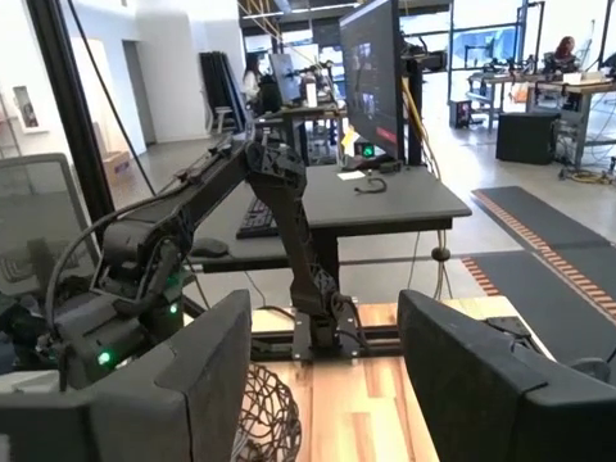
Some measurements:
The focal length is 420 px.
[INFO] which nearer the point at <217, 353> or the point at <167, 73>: The point at <217, 353>
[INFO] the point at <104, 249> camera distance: 40 cm
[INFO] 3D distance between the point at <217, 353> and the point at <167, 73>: 628 cm
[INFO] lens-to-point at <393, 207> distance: 115 cm
